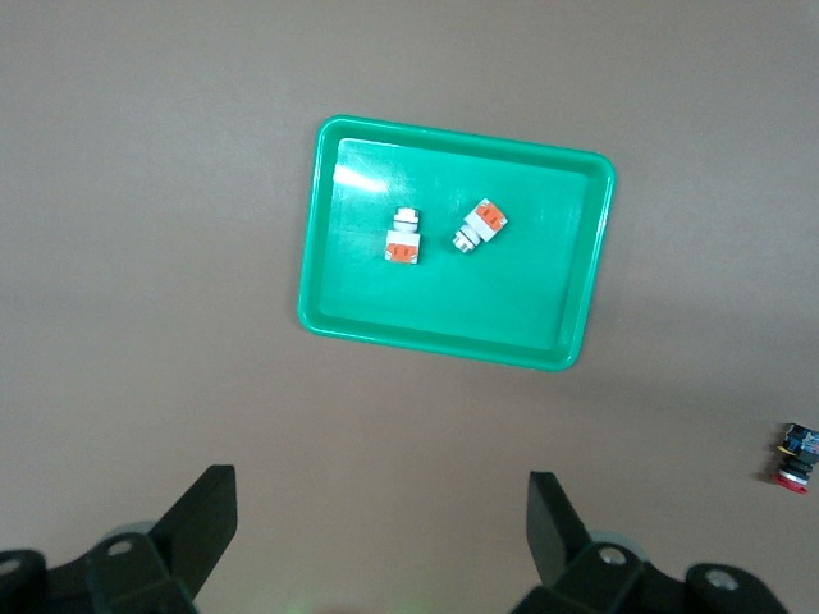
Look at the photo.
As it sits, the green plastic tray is 2.3 cm tall.
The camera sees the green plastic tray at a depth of 60.0 cm.
